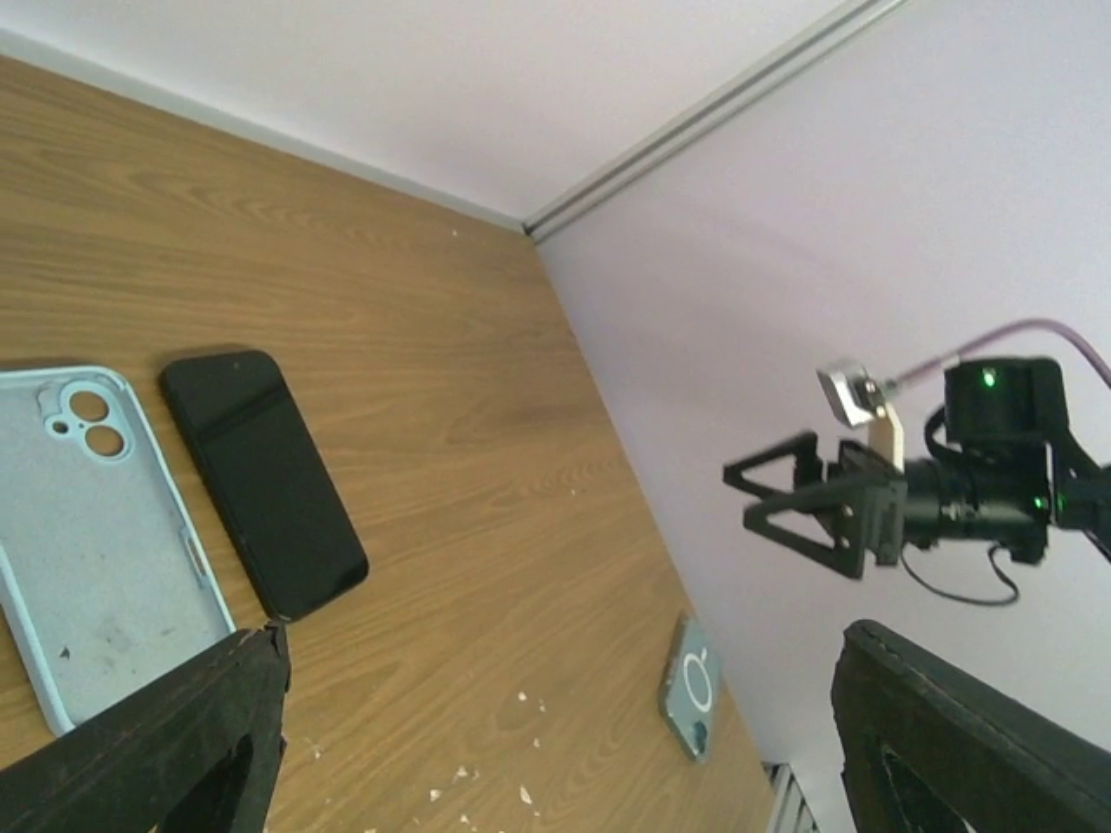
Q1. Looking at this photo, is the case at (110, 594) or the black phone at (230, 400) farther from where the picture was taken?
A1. The black phone

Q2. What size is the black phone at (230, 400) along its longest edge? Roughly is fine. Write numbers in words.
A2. Six inches

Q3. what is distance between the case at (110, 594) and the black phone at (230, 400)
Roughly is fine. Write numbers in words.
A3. Five inches

